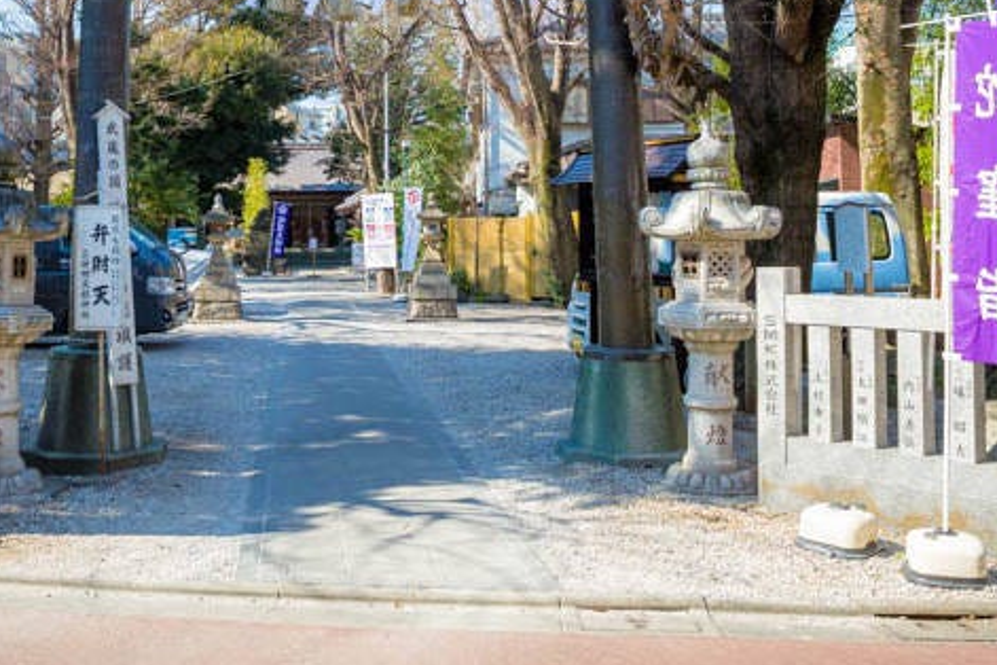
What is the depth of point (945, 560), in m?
5.38
